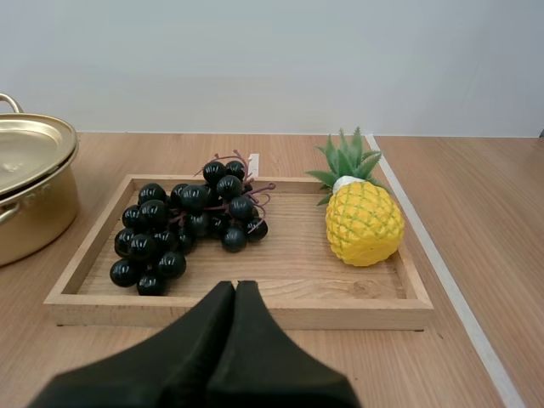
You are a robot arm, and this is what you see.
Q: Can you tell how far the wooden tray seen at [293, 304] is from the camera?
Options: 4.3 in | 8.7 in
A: 8.7 in
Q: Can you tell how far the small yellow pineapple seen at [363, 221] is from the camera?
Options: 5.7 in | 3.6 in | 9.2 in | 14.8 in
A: 9.2 in
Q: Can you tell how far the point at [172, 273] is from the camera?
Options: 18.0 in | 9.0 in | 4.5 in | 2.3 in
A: 9.0 in
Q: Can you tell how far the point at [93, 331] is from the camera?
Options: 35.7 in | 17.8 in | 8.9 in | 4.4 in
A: 8.9 in
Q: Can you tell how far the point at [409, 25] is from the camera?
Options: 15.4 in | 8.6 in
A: 15.4 in
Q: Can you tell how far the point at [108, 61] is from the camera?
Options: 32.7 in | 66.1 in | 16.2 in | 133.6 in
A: 16.2 in
